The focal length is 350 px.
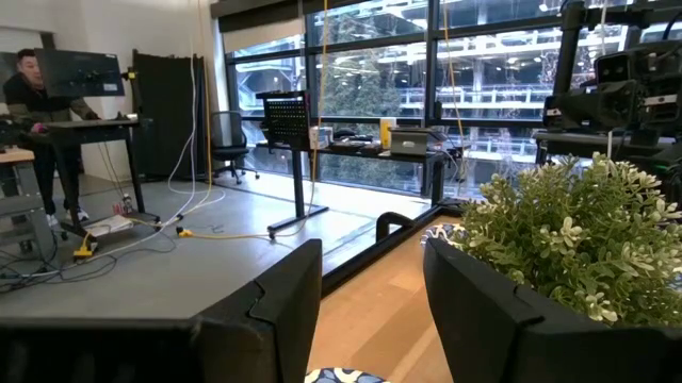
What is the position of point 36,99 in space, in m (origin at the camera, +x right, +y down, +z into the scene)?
(-2.281, -0.709, 2.532)

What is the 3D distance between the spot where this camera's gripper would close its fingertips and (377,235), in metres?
0.59

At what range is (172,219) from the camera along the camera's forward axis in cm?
304.5

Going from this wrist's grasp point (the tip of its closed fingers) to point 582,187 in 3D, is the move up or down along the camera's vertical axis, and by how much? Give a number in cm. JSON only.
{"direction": "up", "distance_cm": 2.4}

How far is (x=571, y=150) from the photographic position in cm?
100.2

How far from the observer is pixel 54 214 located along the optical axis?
9.697 ft

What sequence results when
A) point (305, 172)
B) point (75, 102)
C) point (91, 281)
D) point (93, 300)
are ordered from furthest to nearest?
point (305, 172) > point (75, 102) > point (91, 281) > point (93, 300)

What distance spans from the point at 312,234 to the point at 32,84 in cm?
232.1

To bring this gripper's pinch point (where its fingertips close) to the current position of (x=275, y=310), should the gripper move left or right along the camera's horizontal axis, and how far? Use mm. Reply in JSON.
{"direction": "left", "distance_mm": 23}

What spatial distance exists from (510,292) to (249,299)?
0.05 metres

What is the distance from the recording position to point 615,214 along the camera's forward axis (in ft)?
0.79

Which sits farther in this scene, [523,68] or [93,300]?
[523,68]

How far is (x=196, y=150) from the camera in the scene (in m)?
4.07

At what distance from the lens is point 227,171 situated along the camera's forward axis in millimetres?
4507

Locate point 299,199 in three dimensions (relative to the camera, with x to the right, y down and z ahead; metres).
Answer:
(-0.393, 0.041, 3.073)

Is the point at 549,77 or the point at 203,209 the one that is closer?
the point at 549,77

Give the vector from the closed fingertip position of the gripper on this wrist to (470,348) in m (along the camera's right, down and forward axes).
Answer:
(0.018, 0.015, -0.034)

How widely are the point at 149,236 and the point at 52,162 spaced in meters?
0.95

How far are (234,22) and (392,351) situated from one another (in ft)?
14.54

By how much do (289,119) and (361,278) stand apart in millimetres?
2076

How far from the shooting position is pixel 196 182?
4209 mm

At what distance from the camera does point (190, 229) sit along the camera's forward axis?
289.7cm

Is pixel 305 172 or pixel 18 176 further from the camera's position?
pixel 305 172

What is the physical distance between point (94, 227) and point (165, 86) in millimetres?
1920

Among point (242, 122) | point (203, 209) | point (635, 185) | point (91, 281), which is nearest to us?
point (635, 185)

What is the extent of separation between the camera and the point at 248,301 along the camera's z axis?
0.215ft

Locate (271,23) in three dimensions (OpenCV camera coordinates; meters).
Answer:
(-0.807, -1.892, 3.790)
